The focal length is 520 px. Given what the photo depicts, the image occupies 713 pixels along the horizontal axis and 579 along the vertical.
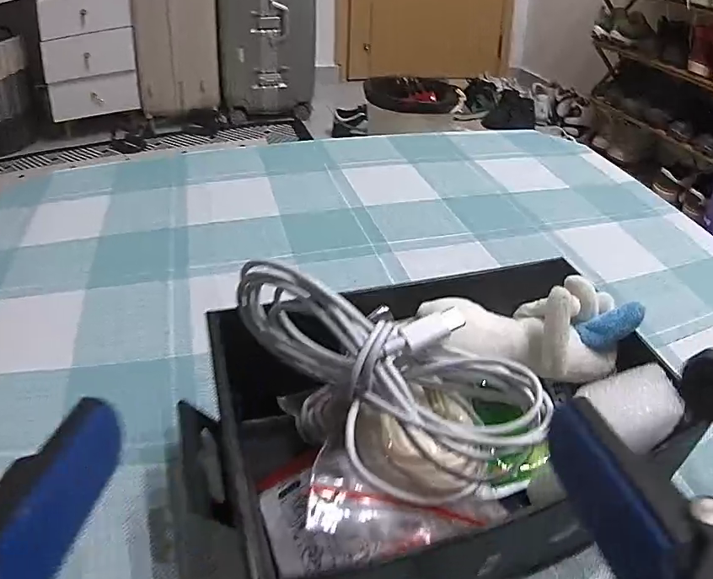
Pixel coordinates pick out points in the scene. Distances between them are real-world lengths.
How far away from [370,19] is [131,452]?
2327 millimetres

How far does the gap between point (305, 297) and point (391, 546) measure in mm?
91

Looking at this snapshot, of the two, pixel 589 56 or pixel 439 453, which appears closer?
pixel 439 453

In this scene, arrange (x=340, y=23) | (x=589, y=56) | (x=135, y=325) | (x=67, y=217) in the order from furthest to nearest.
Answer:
(x=340, y=23) > (x=589, y=56) > (x=67, y=217) > (x=135, y=325)

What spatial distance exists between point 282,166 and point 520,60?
240.0 centimetres

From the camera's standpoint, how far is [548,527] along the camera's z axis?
0.153 meters

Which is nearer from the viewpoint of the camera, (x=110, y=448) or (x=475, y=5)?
(x=110, y=448)

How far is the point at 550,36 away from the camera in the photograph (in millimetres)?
2135

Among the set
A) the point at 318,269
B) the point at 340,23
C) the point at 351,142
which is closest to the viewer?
the point at 318,269

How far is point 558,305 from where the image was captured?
0.194 metres

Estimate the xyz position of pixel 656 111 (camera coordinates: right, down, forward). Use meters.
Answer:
(0.977, -0.553, 1.401)

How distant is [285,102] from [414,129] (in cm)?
75.9

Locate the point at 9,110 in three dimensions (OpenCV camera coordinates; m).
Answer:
(-1.268, -0.634, 1.501)

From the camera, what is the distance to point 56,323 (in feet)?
0.961

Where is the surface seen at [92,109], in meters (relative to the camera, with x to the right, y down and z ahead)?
(-0.952, -0.640, 1.612)

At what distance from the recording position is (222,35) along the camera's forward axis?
1594 mm

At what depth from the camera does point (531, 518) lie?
0.464 ft

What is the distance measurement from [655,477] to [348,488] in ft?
0.347

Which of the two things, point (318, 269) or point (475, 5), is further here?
point (475, 5)

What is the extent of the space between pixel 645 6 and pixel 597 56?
0.441 m

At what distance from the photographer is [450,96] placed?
1.240 meters

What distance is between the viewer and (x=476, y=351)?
7.65 inches

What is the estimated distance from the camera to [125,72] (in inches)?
61.84
